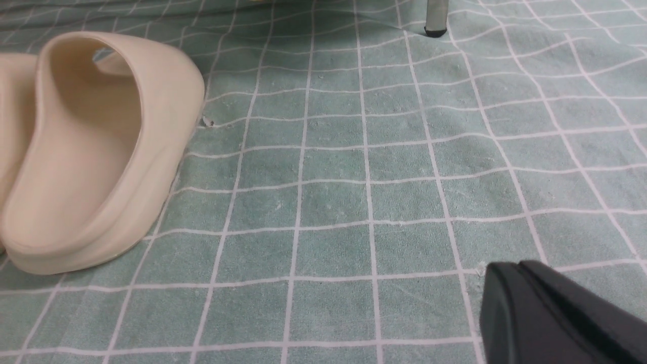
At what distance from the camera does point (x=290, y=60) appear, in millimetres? ~457 mm.
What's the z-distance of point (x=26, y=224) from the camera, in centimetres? ~29.2 cm.
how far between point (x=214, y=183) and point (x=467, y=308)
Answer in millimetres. ~196 mm.
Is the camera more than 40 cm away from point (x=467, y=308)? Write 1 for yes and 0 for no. 0
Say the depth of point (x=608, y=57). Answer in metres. ~0.406 m.
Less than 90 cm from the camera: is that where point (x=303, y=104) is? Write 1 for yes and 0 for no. 1
